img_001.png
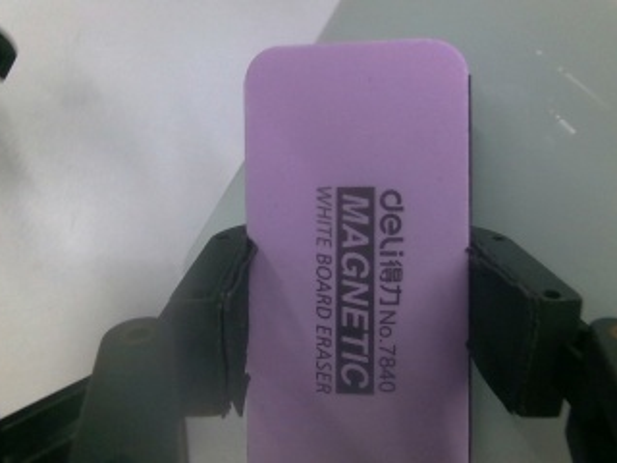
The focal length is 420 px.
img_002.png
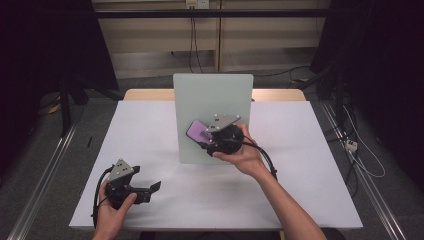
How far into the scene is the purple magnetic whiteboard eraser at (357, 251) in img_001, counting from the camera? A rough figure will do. I'd say 3 inches.
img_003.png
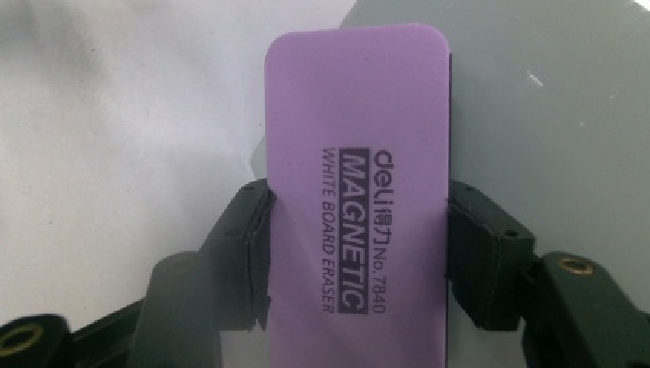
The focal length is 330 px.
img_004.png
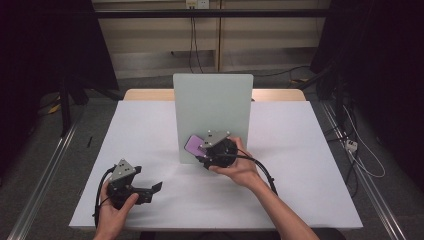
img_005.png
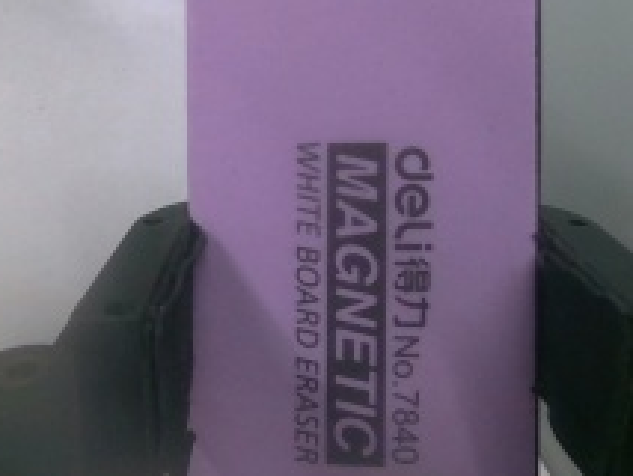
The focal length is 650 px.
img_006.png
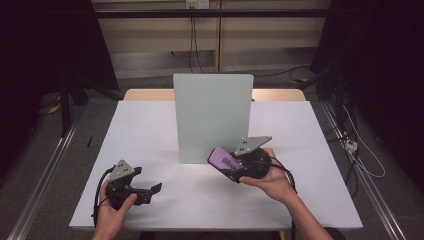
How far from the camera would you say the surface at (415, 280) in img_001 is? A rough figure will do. It's roughly 3 inches from the lens.
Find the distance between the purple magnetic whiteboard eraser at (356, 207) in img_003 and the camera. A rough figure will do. About 3 inches.
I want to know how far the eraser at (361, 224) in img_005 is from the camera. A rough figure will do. About 3 inches from the camera.
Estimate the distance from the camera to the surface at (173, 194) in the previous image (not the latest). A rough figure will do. 9 inches from the camera.
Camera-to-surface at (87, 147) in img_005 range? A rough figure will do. Close to 9 inches.
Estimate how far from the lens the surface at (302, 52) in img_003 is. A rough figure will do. I'd estimate 3 inches.
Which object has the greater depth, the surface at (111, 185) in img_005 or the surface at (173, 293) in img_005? The surface at (111, 185) in img_005, I'd say.
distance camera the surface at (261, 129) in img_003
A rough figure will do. It's 8 inches away.
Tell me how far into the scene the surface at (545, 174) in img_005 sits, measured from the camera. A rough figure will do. Maybe 6 inches.
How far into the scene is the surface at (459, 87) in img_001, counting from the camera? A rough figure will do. That's 3 inches.
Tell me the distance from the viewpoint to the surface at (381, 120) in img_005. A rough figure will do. I'd say 3 inches.
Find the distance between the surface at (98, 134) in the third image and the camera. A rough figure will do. 7 inches, roughly.
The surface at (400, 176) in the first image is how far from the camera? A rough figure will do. Its depth is about 3 inches.
